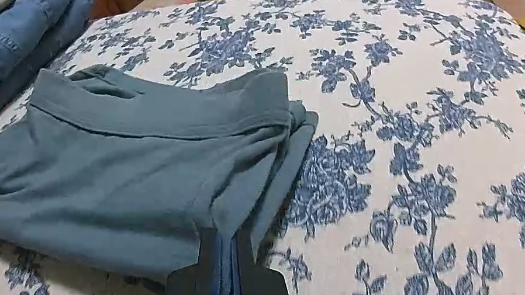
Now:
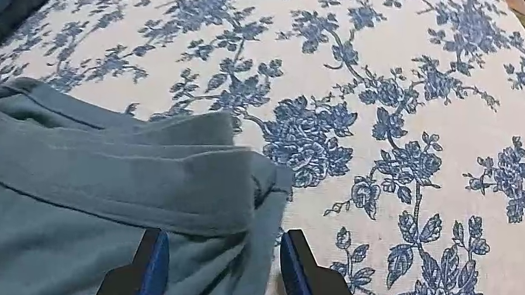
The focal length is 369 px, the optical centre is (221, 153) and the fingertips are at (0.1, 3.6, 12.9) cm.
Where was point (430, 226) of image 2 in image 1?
[445, 255]
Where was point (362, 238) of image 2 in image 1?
[380, 270]
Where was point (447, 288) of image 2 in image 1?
out of view
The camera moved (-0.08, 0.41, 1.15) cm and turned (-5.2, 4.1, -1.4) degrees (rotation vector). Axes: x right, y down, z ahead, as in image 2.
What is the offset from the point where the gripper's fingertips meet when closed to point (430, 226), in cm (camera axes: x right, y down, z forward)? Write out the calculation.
Same point in image 1: (445, 255)
Lens distortion: too large to triangulate
Depth by eye ≈ 14.4 cm
Right of the camera ≈ 9.4 cm
Down from the camera ≈ 3.3 cm
Offset = (right, down, depth) − fingertips = (9.4, 3.3, 14.4) − (0.1, 3.6, 12.9) = (9.3, -0.3, 1.5) cm
Would closing now pinch that exact spot? no
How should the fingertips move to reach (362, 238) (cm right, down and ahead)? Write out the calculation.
Same point in image 1: (380, 270)
Lens distortion: too large to triangulate
Depth by eye ≈ 14.8 cm
Right of the camera ≈ 6.1 cm
Down from the camera ≈ 3.7 cm
Offset = (right, down, depth) − fingertips = (6.1, 3.7, 14.8) − (0.1, 3.6, 12.9) = (6.0, 0.1, 1.9) cm
Would closing now pinch that exact spot? no
